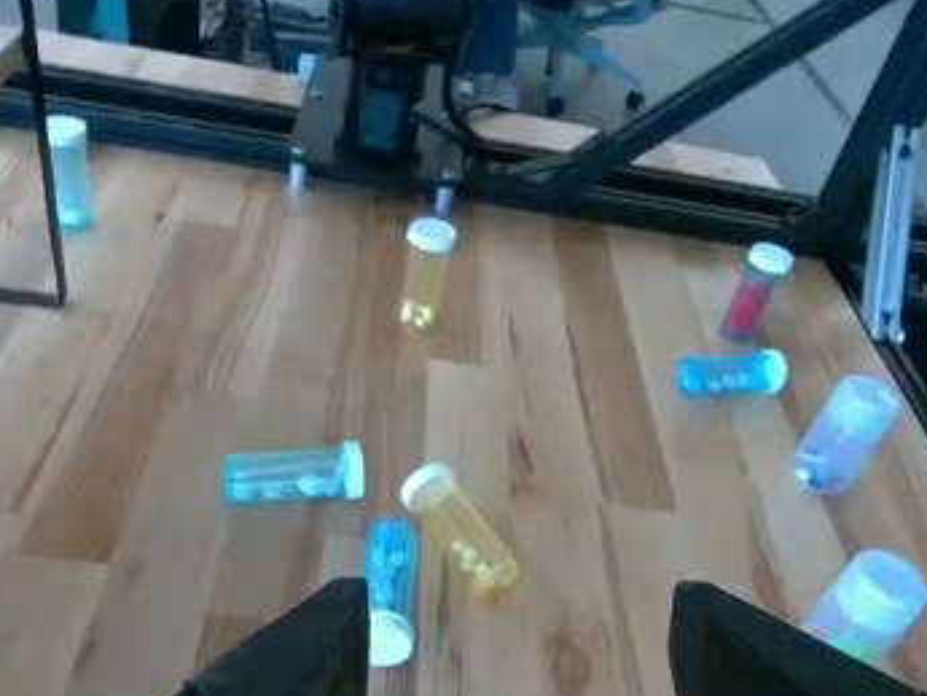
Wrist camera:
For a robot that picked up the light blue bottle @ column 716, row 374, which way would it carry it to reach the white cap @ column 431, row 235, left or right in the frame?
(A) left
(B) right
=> (A)
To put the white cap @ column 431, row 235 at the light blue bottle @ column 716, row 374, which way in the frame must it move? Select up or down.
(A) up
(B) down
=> (B)
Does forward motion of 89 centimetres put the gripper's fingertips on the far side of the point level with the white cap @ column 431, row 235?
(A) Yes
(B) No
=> (A)
